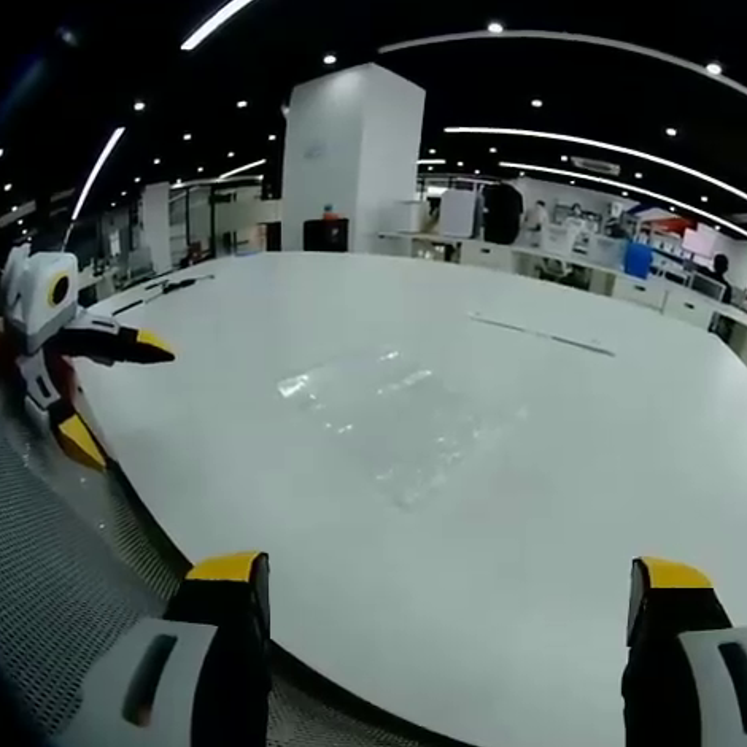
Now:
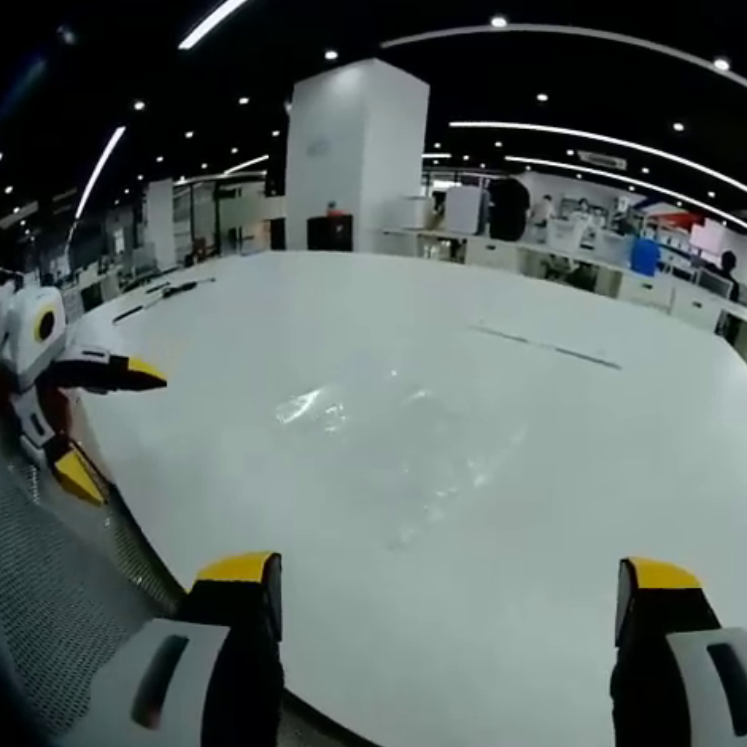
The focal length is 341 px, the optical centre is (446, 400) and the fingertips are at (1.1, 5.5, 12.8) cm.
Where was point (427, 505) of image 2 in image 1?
[428, 474]
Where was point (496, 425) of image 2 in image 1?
[495, 403]
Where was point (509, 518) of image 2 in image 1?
[511, 488]
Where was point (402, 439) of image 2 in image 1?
[402, 414]
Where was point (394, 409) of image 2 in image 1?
[393, 388]
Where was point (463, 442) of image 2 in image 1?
[462, 420]
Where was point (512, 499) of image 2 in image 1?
[513, 471]
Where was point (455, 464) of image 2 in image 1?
[455, 439]
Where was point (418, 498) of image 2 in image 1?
[419, 469]
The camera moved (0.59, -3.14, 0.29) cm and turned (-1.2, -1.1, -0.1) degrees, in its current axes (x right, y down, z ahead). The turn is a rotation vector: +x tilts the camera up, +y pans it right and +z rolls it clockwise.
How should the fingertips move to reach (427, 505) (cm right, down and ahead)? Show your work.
Match in image 1: (428, 474)
Lens distortion: small
Corrected for the turn = (428, 474) rotated by (1.2, 1.1, 0.1) degrees = (435, 466)
Shift in y = 466 − 505 = -39 px
Pixels from centre = 466 − 400 = 66 px
Depth = (focal length × move down − pixels from centre × move ahead) ÷ shift = (341 × (-3.14) − 66 × 0.29) ÷ (-39) = (-1070.74 − 19.14) ÷ (-39) = -1089.88 ÷ (-39) = 27.9 cm
Right of the camera ≈ -1.6 cm
Down from the camera ≈ 8.9 cm
Offset = (right, down, depth) − fingertips = (-1.6, 8.9, 27.9) − (1.1, 5.5, 12.8) = (-2.7, 3.4, 15.1) cm
Is that point where the fingertips would close? no
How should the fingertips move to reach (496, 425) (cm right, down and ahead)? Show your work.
Match in image 1: (495, 403)
Lens distortion: small
Corrected for the turn = (495, 403) rotated by (1.2, 1.1, 0.1) degrees = (502, 396)
Shift in y = 396 − 425 = -29 px
Pixels from centre = 396 − 400 = -4 px
Depth = (focal length × move down − pixels from centre × move ahead) ÷ shift = (341 × (-3.14) − (-4) × 0.29) ÷ (-29) = (-1070.74 − (-1.16)) ÷ (-29) = -1069.58 ÷ (-29) = 36.9 cm
Right of the camera = (x − centre x) × depth ÷ focal length = (496 − 446) × 36.9 ÷ 341 = 5.4 cm
Down from the camera = (y − centre y) × depth ÷ focal length = (425 − 400) × 36.9 ÷ 341 = 2.7 cm
Offset = (right, down, depth) − fingertips = (5.4, 2.7, 36.9) − (1.1, 5.5, 12.8) = (4.3, -2.8, 24.1) cm
Is that point where the fingertips would close? no
